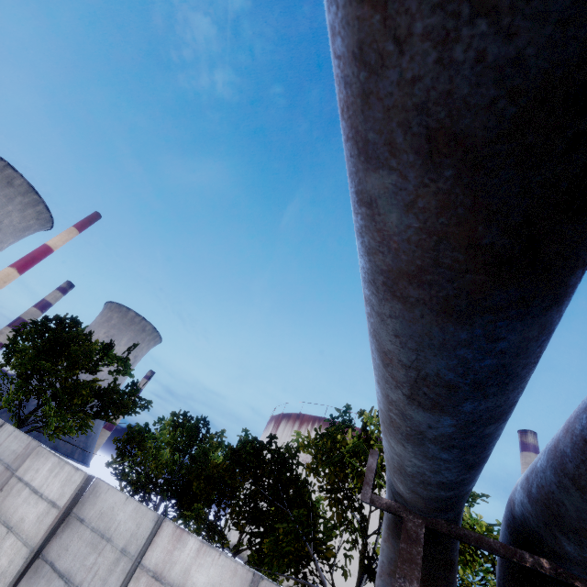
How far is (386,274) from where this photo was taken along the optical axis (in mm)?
757

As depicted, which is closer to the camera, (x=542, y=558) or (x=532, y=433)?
(x=542, y=558)

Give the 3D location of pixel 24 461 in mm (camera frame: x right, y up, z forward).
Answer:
(-8978, -5613, 9789)

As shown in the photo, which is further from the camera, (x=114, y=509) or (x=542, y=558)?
(x=114, y=509)

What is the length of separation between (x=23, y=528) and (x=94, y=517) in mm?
2097

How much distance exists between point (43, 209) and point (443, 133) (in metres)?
103

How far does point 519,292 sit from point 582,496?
1.39 meters

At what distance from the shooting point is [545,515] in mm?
1631

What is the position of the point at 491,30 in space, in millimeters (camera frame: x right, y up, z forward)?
(245, 326, 364)

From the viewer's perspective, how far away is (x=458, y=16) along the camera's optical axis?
0.37m

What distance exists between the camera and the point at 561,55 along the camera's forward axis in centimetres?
36

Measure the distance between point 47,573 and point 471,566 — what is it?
10615mm

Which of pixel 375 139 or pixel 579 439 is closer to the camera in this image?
pixel 375 139

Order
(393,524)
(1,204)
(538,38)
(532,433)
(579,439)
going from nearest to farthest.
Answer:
(538,38), (579,439), (393,524), (532,433), (1,204)

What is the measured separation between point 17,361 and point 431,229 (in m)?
19.9

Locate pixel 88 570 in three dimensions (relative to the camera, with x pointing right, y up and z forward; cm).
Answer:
(-495, -667, 708)

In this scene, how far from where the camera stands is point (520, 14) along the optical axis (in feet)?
1.14

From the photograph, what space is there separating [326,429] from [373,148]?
400 inches

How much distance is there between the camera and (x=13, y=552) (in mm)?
7699

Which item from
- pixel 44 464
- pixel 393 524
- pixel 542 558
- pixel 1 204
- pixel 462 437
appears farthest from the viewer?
pixel 1 204

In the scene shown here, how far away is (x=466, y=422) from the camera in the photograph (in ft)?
3.41

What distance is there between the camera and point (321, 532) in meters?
8.38

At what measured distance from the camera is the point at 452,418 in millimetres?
1040
